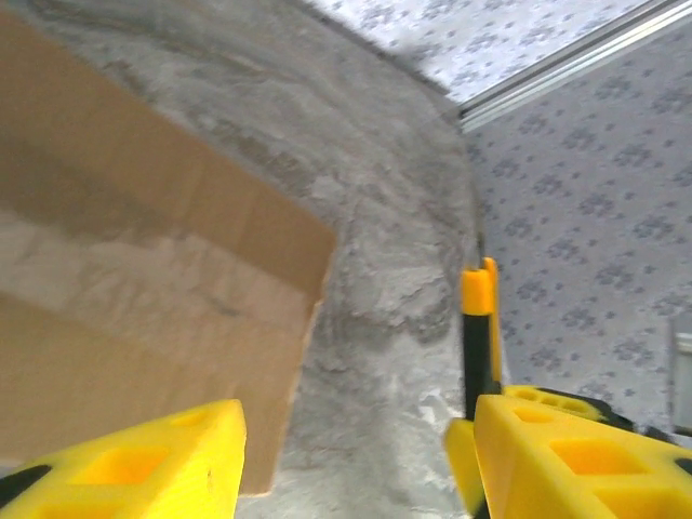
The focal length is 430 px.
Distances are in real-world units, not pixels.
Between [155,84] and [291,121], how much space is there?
0.147 meters

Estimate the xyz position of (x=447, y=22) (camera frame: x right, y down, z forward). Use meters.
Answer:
(0.138, -0.343, 0.606)

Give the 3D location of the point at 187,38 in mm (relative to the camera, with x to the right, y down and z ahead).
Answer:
(-154, -208, 394)

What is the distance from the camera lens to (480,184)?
0.820 meters

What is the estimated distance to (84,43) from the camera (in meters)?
0.326

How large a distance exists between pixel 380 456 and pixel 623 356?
42.9 cm

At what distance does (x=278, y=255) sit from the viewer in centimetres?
19.9

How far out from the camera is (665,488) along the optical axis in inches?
2.19

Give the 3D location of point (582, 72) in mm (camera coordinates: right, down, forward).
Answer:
(385, -312, 700)

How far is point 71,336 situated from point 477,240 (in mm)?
647

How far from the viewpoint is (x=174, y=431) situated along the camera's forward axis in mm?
74

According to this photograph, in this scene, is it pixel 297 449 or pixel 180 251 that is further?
pixel 297 449

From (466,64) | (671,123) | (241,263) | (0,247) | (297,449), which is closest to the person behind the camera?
(0,247)

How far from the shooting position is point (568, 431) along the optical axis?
0.070 m

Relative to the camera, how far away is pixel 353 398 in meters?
0.434

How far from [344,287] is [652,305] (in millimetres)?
471

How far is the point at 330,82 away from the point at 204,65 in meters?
0.175

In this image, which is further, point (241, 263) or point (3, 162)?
point (241, 263)

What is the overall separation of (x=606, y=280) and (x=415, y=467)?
42.3 cm

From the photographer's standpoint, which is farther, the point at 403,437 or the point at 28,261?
the point at 403,437

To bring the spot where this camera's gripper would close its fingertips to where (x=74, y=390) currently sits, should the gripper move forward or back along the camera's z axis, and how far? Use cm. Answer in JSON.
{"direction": "forward", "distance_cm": 4.0}

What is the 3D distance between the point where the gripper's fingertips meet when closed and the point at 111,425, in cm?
9.4

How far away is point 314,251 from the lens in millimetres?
215

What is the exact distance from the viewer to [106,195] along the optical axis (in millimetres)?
152

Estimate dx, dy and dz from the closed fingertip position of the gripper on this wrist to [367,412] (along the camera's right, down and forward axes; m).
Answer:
(0.015, 0.124, 0.350)

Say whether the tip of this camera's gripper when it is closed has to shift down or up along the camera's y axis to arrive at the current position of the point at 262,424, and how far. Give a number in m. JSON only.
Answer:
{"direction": "down", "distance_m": 0.033}

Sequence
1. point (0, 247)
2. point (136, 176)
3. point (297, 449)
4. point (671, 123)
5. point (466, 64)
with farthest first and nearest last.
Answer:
point (466, 64)
point (671, 123)
point (297, 449)
point (136, 176)
point (0, 247)
